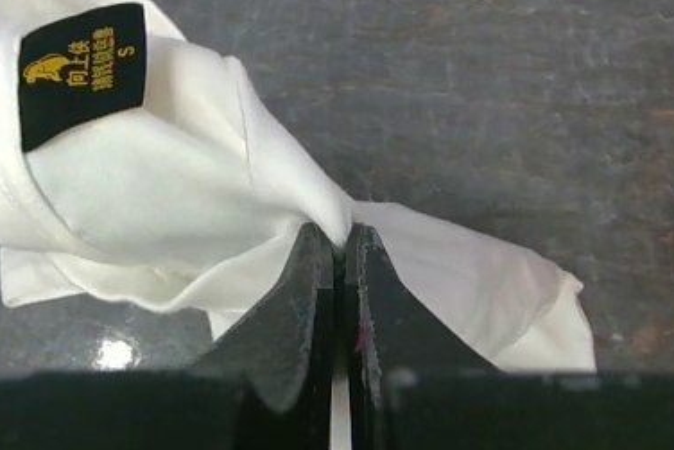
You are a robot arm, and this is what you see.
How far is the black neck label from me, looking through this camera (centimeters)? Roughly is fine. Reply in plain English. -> The range from the camera to the black neck label is 15 cm.
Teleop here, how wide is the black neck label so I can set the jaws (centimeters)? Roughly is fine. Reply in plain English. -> The breadth of the black neck label is about 3 cm.
